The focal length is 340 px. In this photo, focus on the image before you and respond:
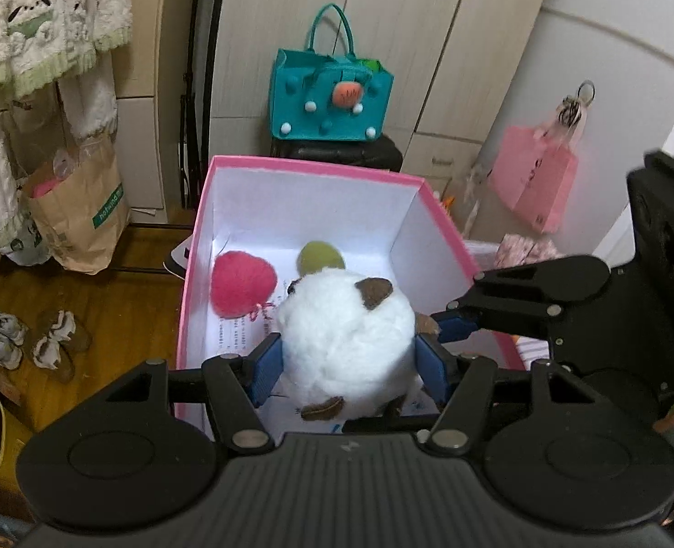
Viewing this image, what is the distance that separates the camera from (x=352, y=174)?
303 mm

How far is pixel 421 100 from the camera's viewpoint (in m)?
1.006

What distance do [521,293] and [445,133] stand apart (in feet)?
3.748

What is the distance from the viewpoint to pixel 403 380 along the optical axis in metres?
0.148

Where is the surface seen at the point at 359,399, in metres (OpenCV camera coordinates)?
(0.010, 0.055, 0.142)

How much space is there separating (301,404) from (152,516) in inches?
4.58

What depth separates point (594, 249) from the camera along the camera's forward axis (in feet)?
2.555

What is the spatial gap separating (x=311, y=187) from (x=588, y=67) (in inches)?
41.50

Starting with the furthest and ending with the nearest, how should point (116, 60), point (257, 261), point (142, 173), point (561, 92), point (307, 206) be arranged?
point (142, 173) → point (561, 92) → point (116, 60) → point (307, 206) → point (257, 261)

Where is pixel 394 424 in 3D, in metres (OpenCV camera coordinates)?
(0.025, 0.066, 0.137)

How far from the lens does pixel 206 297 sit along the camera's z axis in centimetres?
26.6

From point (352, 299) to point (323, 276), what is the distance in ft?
0.071

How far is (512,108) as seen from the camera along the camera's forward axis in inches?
41.36

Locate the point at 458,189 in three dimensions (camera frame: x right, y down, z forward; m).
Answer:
(0.488, -0.339, 1.284)

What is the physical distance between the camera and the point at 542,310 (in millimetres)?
144

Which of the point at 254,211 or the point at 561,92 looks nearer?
the point at 254,211

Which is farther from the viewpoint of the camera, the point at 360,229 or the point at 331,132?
the point at 331,132

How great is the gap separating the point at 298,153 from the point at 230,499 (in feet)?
2.760

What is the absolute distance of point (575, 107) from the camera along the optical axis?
74.4 cm

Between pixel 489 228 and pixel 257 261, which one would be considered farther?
pixel 489 228

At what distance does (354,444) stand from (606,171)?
3.443 ft

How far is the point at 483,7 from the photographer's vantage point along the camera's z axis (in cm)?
75.9

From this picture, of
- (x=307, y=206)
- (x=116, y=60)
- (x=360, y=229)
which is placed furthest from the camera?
(x=116, y=60)
